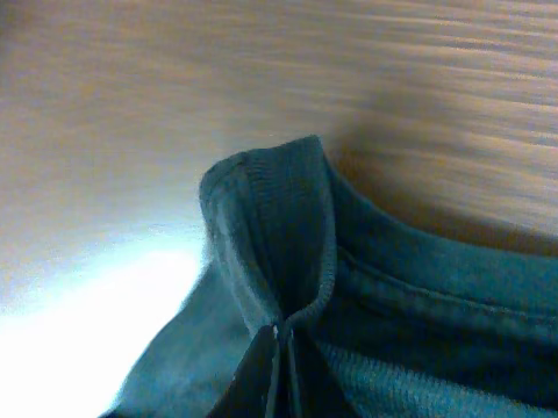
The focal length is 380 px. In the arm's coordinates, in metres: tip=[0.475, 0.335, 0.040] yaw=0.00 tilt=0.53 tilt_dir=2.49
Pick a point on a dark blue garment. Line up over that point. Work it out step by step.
Dark blue garment: pixel (455, 329)
Spot straight below the gripper: (337, 289)
Offset right in the picture ≈ 0.040 m
Offset up in the picture ≈ -0.010 m
Picture right, in the arm's axes = (cos(yaw), sin(yaw)) = (cos(0.00), sin(0.00)) = (1.000, 0.000)
Picture up, in the arm's axes = (-sin(yaw), cos(yaw)) = (0.000, 1.000)
Move = offset right * picture right + offset up * picture up = 0.040 * (1.000, 0.000) + (-0.010) * (0.000, 1.000) = (0.040, -0.010) m
Goal = tip + move = (0.475, 0.335) + (0.040, -0.010) = (0.515, 0.325) m
Length of the move = sqrt(0.040^2 + (-0.010)^2) = 0.041 m
Already lined up (within 0.02 m)? 0.041 >= 0.02, so no
